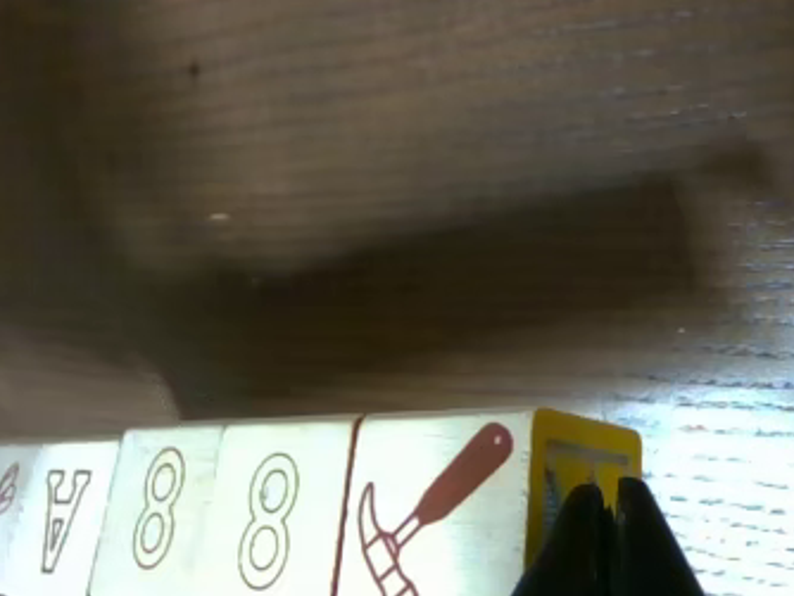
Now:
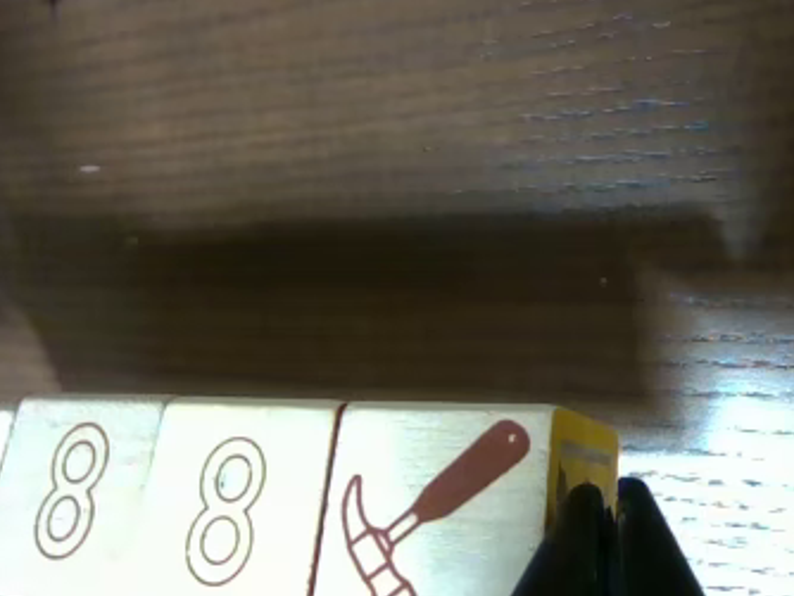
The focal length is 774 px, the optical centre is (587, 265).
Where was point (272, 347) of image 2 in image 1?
[378, 380]
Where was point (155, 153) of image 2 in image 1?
[279, 206]
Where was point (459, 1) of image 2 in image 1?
[559, 87]
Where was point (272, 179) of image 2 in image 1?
[384, 233]
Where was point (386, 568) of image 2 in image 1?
moved
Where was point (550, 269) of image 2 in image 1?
[633, 320]
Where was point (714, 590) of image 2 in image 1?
out of view
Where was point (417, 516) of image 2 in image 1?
moved
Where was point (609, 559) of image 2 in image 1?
on the gripper
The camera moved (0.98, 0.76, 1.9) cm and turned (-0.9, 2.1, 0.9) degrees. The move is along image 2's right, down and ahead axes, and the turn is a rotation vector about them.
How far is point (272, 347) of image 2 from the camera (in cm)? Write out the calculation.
Match in image 1: (378, 380)
Lens distortion: small
Corrected for the turn = (378, 380) rotated by (0.9, -2.1, -0.9) degrees = (350, 372)
Parallax in x = 350 - 272 = 78 px
Pixels from centre = 350 - 587 = -237 px
Depth = (focal length * move right - pixels from centre * move ahead) / parallax = (774 * 0.98 - (-237) * 1.9) / 78 = (758.52 - (-450.3)) / 78 = 1208.82 / 78 = 15.5 cm
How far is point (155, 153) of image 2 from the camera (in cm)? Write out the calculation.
Match in image 1: (279, 206)
Lens distortion: small
Corrected for the turn = (279, 206) rotated by (0.9, -2.1, -0.9) degrees = (244, 198)
Parallax in x = 244 - 155 = 89 px
Pixels from centre = 244 - 587 = -343 px
Depth = (focal length * move right - pixels from centre * move ahead) / parallax = (774 * 0.98 - (-343) * 1.9) / 89 = (758.52 - (-651.7)) / 89 = 1410.22 / 89 = 15.8 cm
